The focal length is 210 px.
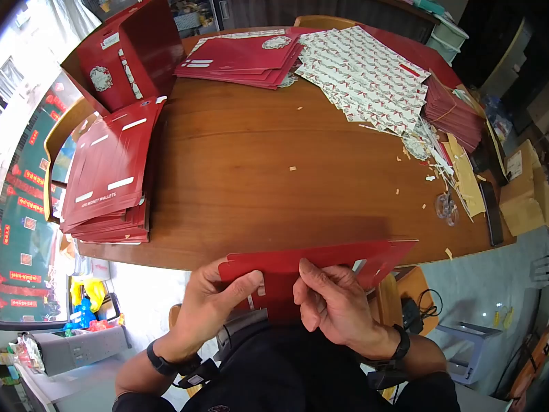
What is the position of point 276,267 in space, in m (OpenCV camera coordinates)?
(0.003, 0.073, 0.247)

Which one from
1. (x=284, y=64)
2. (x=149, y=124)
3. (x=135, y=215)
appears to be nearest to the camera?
(x=135, y=215)

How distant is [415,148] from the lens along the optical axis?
1.145 ft

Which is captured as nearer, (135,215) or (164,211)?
(135,215)

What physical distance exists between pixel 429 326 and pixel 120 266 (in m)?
1.616

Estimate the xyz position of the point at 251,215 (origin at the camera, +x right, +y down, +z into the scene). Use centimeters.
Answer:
(-3.4, 1.4, 31.6)

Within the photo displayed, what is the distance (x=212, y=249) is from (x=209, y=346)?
2.968 feet

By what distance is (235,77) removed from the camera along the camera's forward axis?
37.4 cm

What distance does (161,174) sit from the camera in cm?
33.6

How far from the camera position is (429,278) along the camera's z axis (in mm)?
915

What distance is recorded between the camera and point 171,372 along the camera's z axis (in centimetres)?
20.2

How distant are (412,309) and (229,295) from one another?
62.6 cm

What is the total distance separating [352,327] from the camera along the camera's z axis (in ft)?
0.673

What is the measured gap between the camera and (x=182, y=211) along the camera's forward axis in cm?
31.8

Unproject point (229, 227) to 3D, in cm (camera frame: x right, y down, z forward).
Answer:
(-6.7, 3.2, 30.8)

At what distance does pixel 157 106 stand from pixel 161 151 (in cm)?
9.3

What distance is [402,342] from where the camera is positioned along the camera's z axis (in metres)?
0.210

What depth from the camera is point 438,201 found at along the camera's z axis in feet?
1.015

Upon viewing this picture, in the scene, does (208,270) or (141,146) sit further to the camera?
(141,146)

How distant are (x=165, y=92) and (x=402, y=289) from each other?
87.1 centimetres

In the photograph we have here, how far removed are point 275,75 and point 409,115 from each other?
0.288 m

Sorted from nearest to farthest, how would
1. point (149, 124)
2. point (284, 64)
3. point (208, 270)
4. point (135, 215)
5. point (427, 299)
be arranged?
1. point (208, 270)
2. point (135, 215)
3. point (149, 124)
4. point (284, 64)
5. point (427, 299)
